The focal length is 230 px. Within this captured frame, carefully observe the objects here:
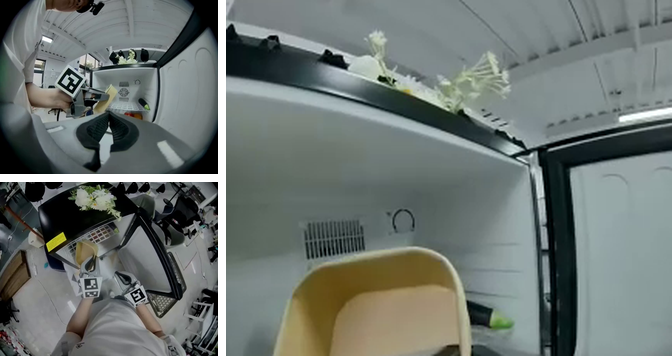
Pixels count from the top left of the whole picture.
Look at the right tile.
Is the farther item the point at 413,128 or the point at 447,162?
the point at 447,162

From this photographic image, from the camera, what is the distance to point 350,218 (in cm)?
32.9

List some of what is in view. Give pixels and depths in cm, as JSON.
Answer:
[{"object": "container", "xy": [376, 322], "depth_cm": 13.3}]

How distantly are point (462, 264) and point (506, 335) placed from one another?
13.6 centimetres

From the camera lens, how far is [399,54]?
2.180 meters

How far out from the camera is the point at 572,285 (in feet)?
0.810

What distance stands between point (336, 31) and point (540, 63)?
212.3 cm

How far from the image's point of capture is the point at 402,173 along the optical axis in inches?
10.92

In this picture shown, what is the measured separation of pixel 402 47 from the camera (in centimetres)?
216.2

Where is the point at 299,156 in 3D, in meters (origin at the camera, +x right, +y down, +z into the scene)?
(-0.119, -0.021, 0.174)

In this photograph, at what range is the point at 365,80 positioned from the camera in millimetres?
147

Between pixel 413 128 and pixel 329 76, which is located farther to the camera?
pixel 413 128

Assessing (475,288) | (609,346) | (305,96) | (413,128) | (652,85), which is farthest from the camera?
(652,85)

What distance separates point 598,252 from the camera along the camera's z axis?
0.773 ft

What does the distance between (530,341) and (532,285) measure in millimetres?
88

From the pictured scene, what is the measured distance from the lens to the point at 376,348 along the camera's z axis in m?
0.123

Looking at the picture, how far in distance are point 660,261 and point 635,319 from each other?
7.6 cm

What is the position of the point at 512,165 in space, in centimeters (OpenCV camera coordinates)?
(8.1, -1.8, 29.9)
